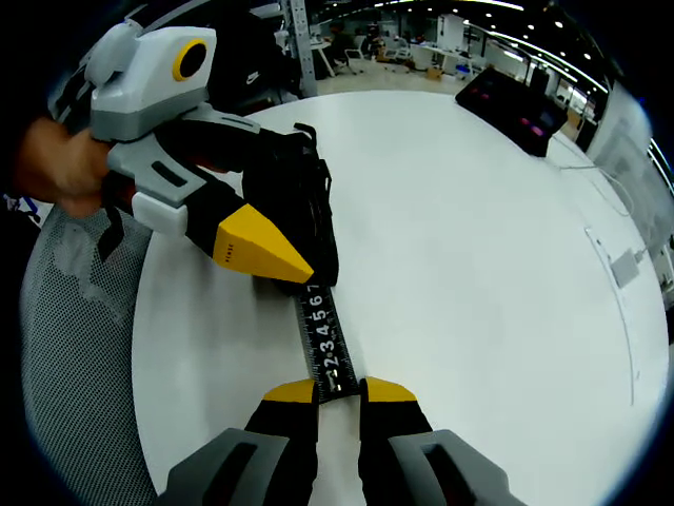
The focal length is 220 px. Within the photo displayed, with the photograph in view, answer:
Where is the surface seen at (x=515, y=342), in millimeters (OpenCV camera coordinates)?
(128, 54, 119)

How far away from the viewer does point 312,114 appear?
1.048 ft

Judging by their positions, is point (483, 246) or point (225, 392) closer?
point (225, 392)

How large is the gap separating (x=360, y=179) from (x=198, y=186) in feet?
0.527

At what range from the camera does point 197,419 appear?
11.5cm

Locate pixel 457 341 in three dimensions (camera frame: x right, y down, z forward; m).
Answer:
(0.079, 0.049, 0.129)

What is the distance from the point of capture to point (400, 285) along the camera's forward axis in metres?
0.154

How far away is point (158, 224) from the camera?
8.6 centimetres

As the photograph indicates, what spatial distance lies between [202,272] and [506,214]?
0.301 meters

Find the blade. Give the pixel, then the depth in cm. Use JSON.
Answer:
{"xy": [324, 349], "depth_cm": 12.2}

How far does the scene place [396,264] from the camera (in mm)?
163

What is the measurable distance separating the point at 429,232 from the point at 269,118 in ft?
1.207

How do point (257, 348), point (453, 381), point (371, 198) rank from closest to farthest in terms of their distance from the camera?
point (453, 381), point (257, 348), point (371, 198)

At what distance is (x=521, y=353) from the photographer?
0.373ft

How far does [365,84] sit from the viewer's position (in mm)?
2083

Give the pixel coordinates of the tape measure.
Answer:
(304, 200)

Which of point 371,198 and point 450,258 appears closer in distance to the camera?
point 450,258

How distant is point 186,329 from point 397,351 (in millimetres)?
167

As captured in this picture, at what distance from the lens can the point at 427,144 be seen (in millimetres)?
243
